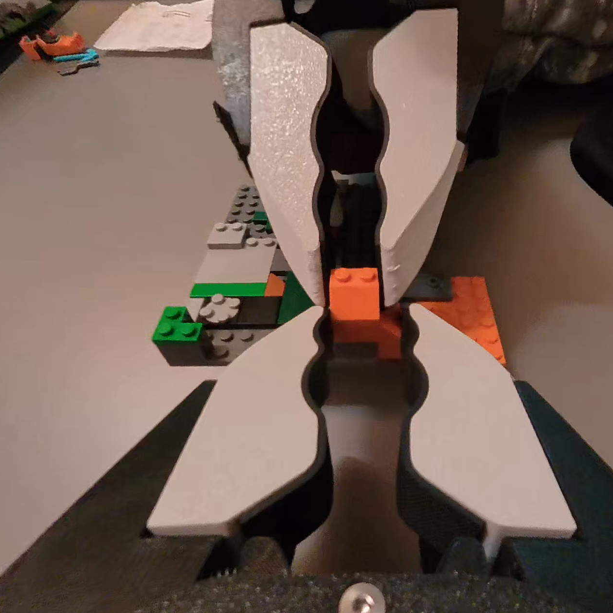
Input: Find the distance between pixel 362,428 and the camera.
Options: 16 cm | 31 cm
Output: 16 cm
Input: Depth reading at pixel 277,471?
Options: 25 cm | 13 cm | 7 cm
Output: 7 cm
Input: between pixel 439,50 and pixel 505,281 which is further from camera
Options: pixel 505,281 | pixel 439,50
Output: pixel 505,281
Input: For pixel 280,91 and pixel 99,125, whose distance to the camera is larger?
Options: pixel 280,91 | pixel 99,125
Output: pixel 99,125
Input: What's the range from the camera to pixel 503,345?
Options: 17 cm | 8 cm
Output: 17 cm
